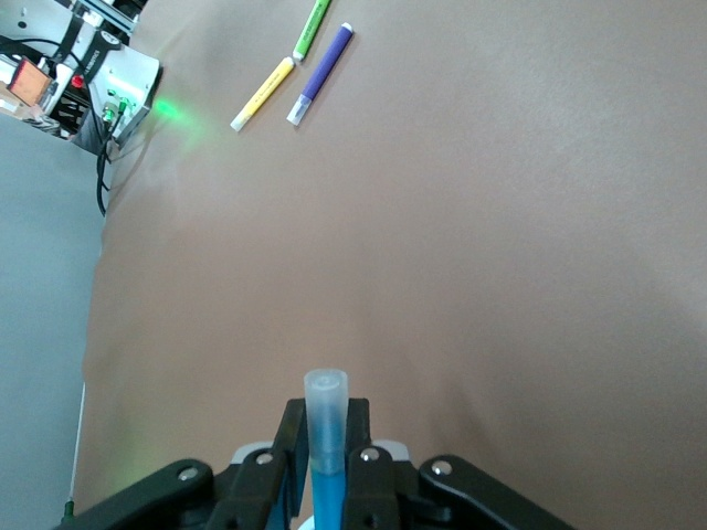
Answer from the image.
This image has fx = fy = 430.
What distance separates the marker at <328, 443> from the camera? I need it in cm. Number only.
15.2
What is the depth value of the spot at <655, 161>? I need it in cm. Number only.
24.8
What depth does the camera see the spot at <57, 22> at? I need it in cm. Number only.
89.7
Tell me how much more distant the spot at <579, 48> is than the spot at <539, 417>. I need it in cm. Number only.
5.8
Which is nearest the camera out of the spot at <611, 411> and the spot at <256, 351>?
spot at <611, 411>
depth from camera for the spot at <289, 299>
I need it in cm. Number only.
43.2
